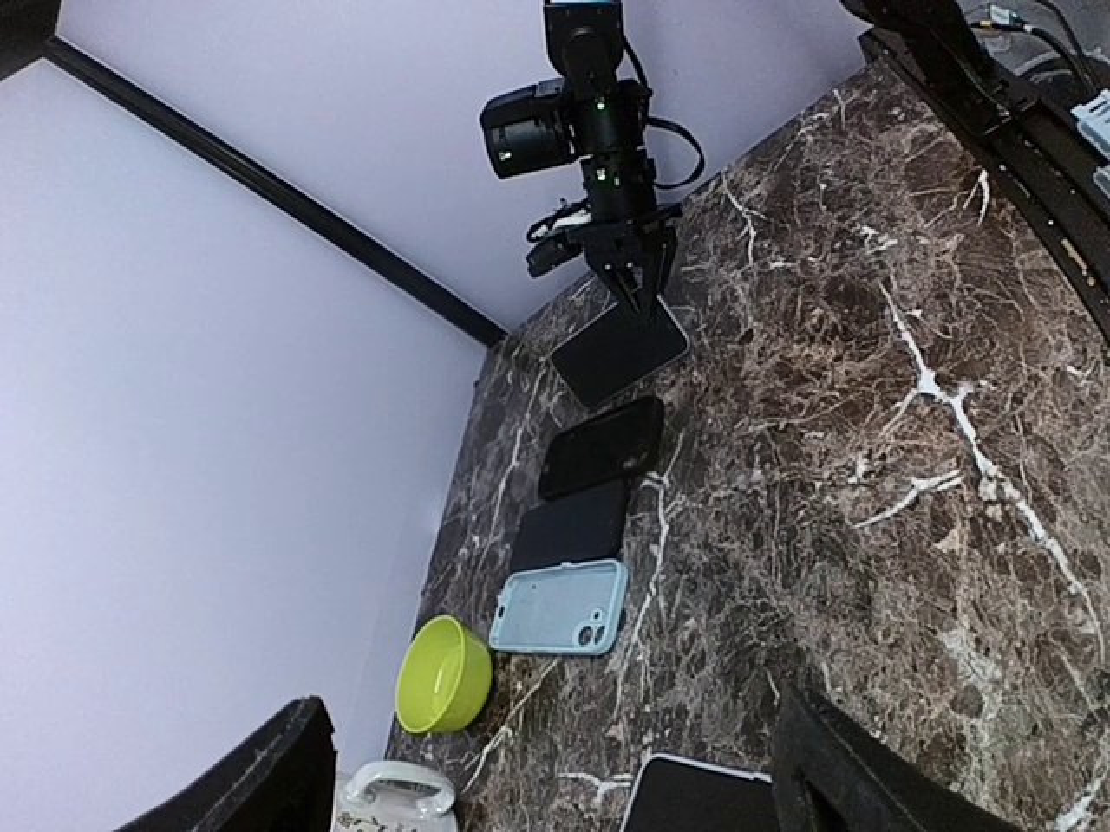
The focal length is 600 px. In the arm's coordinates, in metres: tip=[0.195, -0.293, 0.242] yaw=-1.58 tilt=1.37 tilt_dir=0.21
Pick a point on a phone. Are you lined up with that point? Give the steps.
Phone: at (614, 446)
Going straight down, the gripper lands at: (931, 791)
Gap right in the picture ≈ -0.155 m
Gap up in the picture ≈ 0.347 m
Picture right, in the arm's axes = (cos(yaw), sin(yaw)) = (cos(-1.58), sin(-1.58)) = (-0.009, -1.000)
Picture up, in the arm's axes = (-sin(yaw), cos(yaw)) = (1.000, -0.009)
Move = gap right × picture right + gap up × picture up = -0.155 × (-0.009, -1.000) + 0.347 × (1.000, -0.009) = (0.348, 0.152) m
Target = tip + move = (0.195, -0.293) + (0.348, 0.152) = (0.543, -0.141) m
Distance to move = √(0.348² + 0.152²) = 0.380 m
Lined up (within 0.02 m)? 0.380 ≥ 0.02, so no
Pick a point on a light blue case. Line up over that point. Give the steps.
Light blue case: at (564, 607)
Going straight down, the gripper lands at: (931, 791)
Gap right in the picture ≈ -0.232 m
Gap up in the picture ≈ 0.220 m
Picture right, in the arm's axes = (cos(yaw), sin(yaw)) = (cos(-1.58), sin(-1.58)) = (-0.009, -1.000)
Picture up, in the arm's axes = (-sin(yaw), cos(yaw)) = (1.000, -0.009)
Move = gap right × picture right + gap up × picture up = -0.232 × (-0.009, -1.000) + 0.220 × (1.000, -0.009) = (0.222, 0.230) m
Target = tip + move = (0.195, -0.293) + (0.222, 0.230) = (0.417, -0.063) m
Distance to move = √(0.222² + 0.230²) = 0.320 m
Lined up before moving (within 0.02 m)? 0.320 ≥ 0.02, so no
